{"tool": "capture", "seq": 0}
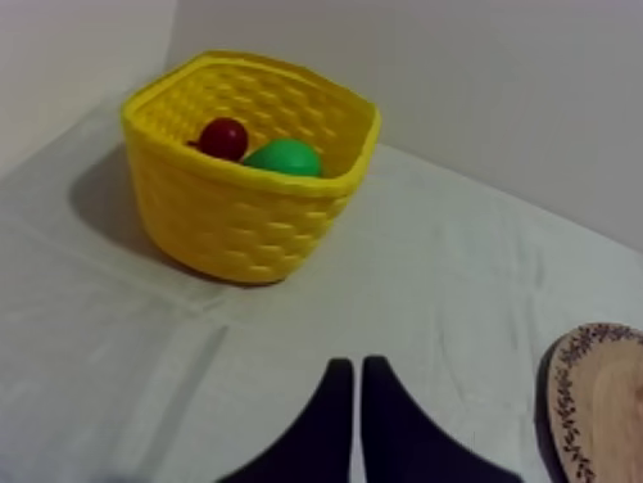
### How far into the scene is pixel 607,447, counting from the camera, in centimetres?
31.2

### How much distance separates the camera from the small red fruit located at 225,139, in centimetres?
43.2

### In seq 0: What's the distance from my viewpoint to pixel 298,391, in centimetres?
31.8

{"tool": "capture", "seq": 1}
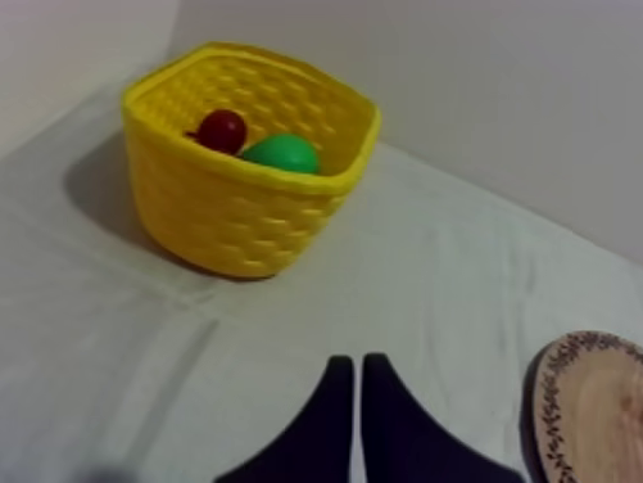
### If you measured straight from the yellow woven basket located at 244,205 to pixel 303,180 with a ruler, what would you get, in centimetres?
4.2

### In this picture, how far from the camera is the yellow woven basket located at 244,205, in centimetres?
31.9

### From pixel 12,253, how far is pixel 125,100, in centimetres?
14.6

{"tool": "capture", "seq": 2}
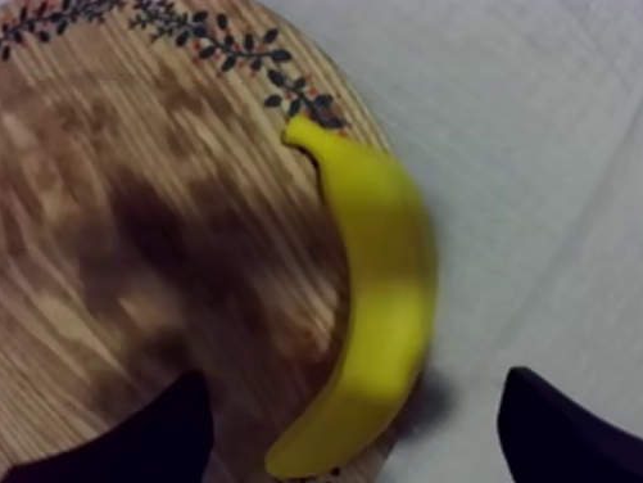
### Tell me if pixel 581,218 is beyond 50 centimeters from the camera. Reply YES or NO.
NO.

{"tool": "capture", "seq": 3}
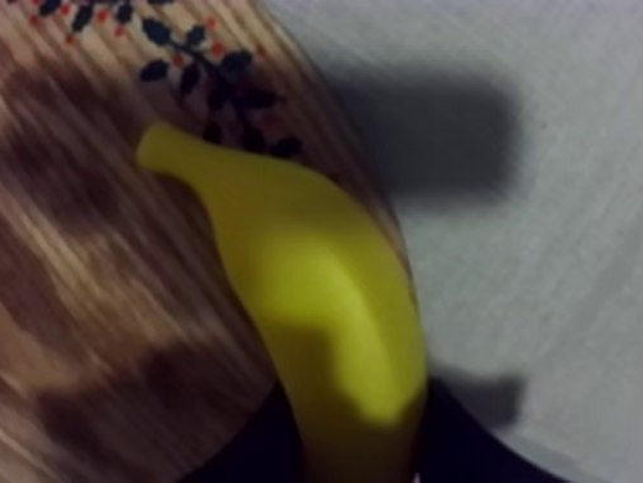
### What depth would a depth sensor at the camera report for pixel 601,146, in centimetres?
14.7

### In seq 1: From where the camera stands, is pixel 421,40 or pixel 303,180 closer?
pixel 303,180

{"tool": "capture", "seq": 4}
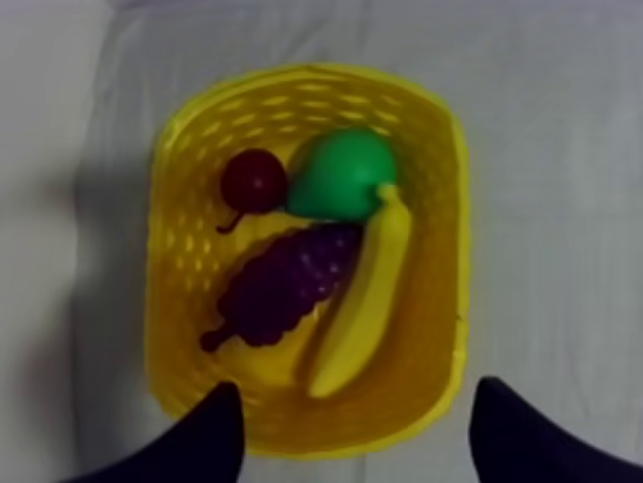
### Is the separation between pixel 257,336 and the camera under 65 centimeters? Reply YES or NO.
YES.

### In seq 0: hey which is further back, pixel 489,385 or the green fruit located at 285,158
green fruit located at 285,158

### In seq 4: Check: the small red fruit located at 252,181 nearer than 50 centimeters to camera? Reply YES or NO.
YES.

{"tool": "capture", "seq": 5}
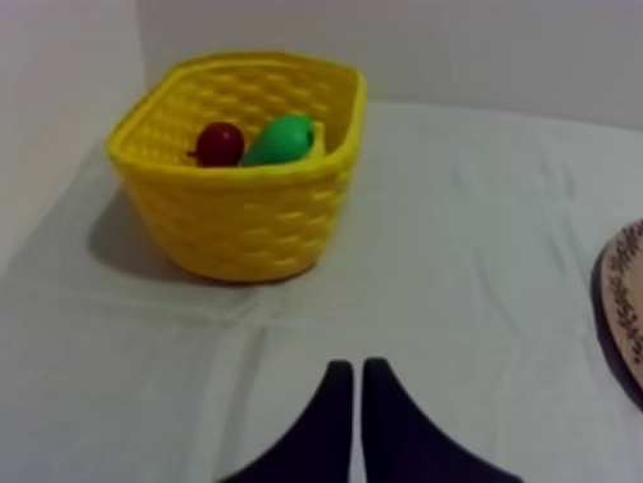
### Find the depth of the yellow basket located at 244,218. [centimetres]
32.5

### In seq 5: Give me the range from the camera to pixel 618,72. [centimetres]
53.2

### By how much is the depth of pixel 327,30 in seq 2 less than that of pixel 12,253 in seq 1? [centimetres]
9.7

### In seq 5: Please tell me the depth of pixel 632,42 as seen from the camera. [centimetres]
50.3

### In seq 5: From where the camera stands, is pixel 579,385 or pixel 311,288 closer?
pixel 579,385

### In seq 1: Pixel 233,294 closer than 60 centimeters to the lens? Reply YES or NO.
YES.

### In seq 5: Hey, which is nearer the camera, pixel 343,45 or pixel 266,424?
pixel 266,424

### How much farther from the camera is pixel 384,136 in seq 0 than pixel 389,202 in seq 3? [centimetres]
49.2

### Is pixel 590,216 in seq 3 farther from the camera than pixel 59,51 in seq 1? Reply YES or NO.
NO.

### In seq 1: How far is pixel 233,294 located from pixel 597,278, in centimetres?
43.8

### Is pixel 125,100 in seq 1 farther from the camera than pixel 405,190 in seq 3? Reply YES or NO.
YES.

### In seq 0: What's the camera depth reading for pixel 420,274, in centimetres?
44.8

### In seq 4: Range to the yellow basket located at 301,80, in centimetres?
30.6

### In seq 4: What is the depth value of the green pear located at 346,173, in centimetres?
33.6

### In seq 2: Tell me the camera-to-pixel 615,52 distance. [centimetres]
22.6

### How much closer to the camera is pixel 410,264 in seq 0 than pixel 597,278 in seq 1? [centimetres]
8.3

